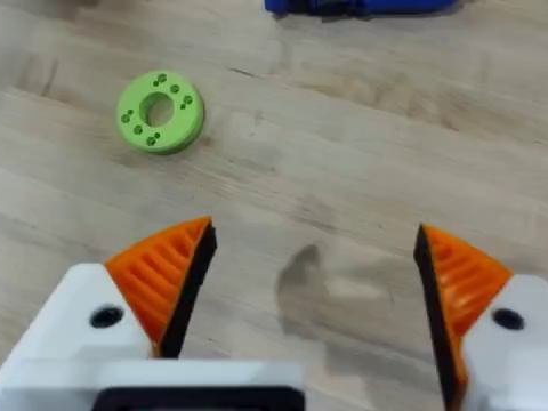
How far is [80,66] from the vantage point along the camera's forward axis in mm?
492

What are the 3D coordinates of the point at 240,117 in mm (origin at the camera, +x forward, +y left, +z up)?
(452, 36, 96)

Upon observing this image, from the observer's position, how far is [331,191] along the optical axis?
424 mm

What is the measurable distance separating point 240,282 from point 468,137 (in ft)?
0.898

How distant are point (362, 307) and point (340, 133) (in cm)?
17.8

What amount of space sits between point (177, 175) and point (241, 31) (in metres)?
0.176

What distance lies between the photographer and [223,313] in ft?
1.391

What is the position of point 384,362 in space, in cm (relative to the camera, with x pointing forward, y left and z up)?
(39.3, -10.5, -14.9)

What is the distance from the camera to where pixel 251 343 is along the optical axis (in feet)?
1.362

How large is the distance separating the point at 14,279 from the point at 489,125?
524mm

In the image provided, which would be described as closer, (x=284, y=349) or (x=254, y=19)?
(x=284, y=349)

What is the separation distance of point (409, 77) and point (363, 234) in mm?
173

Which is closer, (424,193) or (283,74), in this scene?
(424,193)

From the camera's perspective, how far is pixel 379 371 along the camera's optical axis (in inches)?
15.44

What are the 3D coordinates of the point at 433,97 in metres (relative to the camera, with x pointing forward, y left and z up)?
(0.422, -0.165, 0.112)

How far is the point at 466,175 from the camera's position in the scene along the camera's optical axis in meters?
0.405

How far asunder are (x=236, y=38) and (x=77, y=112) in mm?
199

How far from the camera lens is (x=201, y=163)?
0.451 meters

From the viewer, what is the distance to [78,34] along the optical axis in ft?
1.636

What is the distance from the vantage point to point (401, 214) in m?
0.410

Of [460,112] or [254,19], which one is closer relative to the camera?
[460,112]
